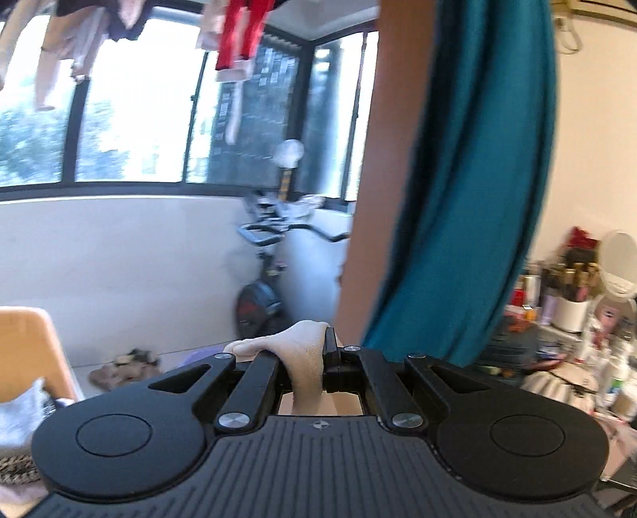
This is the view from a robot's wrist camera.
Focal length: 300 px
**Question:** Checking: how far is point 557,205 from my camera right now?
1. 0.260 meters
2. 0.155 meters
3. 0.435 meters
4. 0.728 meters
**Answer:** 4

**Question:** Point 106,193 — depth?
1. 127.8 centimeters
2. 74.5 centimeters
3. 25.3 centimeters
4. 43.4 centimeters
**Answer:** 1

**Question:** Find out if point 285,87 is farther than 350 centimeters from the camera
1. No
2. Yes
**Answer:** 1

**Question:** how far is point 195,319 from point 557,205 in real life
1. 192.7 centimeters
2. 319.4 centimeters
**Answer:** 1

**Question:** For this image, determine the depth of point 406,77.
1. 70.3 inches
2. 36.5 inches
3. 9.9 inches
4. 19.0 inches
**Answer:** 4

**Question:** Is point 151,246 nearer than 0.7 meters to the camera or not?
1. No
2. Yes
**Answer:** 1

